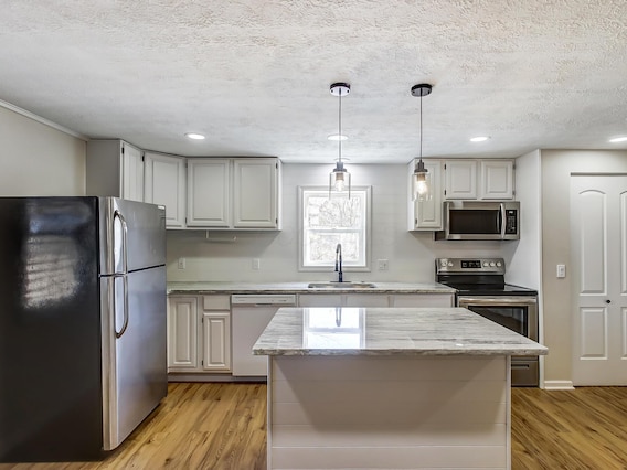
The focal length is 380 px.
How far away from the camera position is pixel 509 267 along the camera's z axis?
12.9 ft

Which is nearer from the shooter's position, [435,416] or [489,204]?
[435,416]

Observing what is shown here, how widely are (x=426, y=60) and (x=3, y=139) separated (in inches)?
101

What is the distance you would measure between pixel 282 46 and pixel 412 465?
209 centimetres

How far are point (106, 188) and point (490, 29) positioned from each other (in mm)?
3034

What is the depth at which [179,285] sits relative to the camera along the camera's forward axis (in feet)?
12.6

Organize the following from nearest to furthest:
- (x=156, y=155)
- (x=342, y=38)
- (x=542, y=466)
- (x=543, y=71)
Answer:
(x=342, y=38)
(x=543, y=71)
(x=542, y=466)
(x=156, y=155)

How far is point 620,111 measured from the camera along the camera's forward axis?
7.78 ft

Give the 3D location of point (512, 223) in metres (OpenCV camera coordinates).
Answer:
(2.00, -0.12, 3.70)

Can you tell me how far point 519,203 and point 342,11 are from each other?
312cm

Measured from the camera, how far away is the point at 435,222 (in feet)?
12.6

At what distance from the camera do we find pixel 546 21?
138 cm

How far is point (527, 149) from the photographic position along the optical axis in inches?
135

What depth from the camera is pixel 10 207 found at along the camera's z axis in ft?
7.54

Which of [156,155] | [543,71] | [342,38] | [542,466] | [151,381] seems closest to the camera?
[342,38]

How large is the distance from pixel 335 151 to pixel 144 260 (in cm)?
190

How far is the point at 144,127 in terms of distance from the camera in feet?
9.42

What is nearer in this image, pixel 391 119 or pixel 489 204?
pixel 391 119

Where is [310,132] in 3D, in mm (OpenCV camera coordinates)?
(-18, -799, 2946)

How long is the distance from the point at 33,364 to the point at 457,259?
3.71 m

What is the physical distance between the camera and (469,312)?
2473 mm

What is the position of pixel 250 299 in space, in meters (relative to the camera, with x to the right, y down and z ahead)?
(-0.59, 0.60, 3.53)

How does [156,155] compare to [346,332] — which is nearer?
[346,332]
